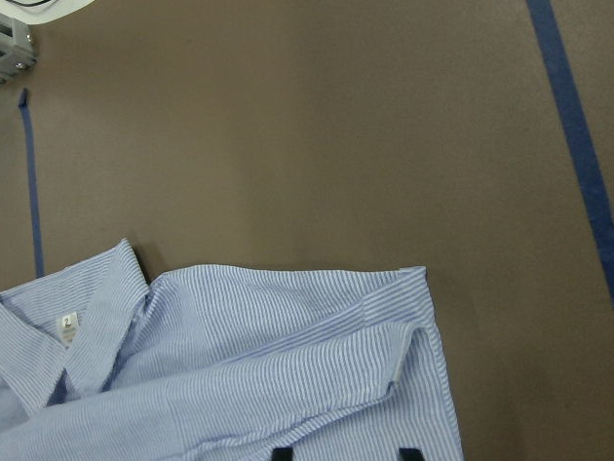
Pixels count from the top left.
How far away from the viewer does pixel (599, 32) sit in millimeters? 213 millimeters.
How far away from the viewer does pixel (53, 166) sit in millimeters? 379 millimeters.
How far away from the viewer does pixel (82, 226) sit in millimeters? 356 millimeters.
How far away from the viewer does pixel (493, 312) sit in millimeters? 222 millimeters.
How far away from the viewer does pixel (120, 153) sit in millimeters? 344 millimeters.
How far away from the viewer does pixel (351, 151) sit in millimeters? 263 millimeters.
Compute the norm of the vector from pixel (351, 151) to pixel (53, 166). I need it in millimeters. 266 millimeters.
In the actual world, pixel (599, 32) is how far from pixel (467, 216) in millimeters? 106 millimeters.
